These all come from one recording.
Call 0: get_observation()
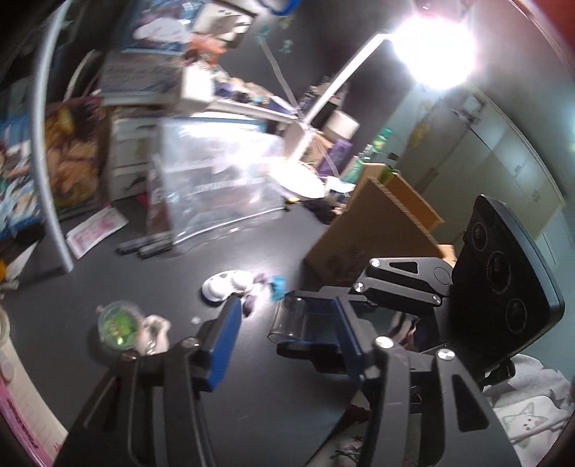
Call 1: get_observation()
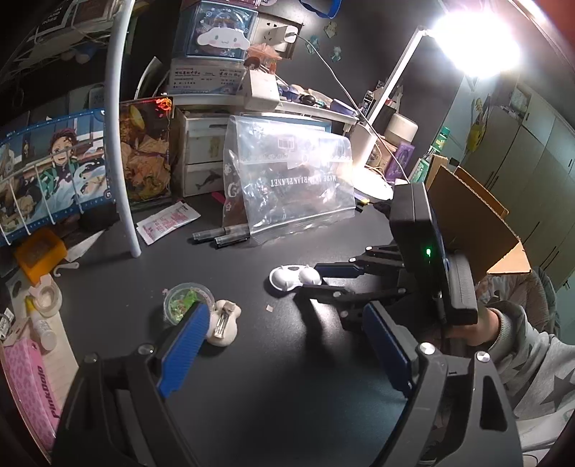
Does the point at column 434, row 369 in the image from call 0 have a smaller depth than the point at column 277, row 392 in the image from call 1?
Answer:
yes
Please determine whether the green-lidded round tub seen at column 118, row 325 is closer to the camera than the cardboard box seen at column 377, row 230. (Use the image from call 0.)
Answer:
yes
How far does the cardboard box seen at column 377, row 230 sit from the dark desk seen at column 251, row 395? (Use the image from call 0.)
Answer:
approx. 235 millimeters
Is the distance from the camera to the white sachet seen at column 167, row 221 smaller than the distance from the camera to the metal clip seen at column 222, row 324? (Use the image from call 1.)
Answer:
no
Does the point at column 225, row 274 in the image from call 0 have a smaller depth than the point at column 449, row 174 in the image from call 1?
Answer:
no
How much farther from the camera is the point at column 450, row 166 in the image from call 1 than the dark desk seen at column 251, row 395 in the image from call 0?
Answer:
1043 millimeters
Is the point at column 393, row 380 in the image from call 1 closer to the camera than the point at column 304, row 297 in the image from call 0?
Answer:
yes
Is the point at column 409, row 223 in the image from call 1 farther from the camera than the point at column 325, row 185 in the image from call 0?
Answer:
no
